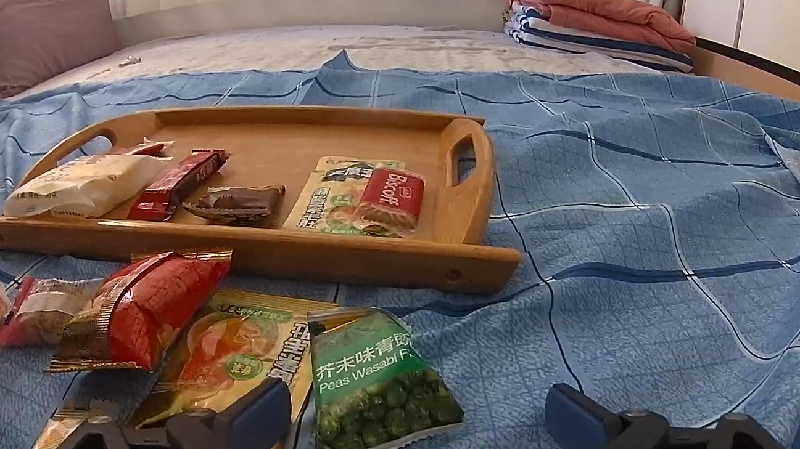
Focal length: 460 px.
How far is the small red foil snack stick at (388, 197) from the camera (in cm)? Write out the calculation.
Real size: about 3.6 cm
Opposite edges: (363, 191), (421, 205)
Size in the image = sqrt((421 - 363)^2 + (205 - 191)^2) = 60 px
Depth = focal length * real size / size in the image = 460 * 3.6 / 60 = 27.6 cm
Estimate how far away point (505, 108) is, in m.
0.540
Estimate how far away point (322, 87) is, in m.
0.526
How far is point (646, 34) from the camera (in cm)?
109.4
